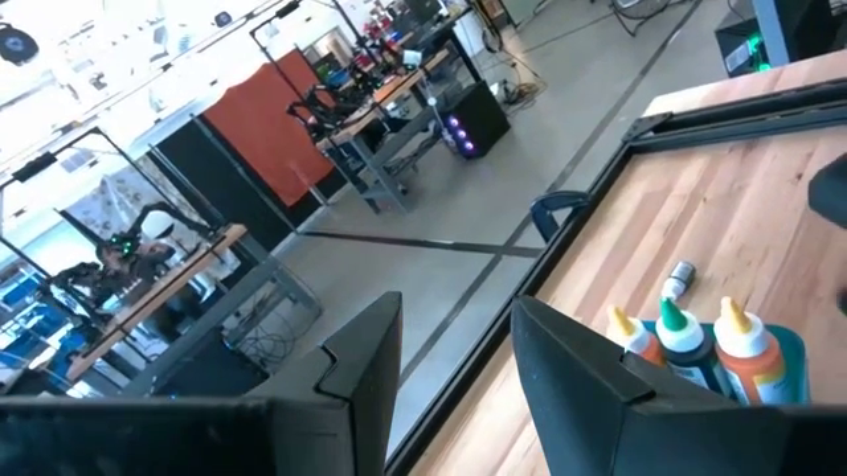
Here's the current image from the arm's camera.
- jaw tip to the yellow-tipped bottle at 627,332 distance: 9.9 in
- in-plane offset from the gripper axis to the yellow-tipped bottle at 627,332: right: 5.4 in, down: 4.5 in
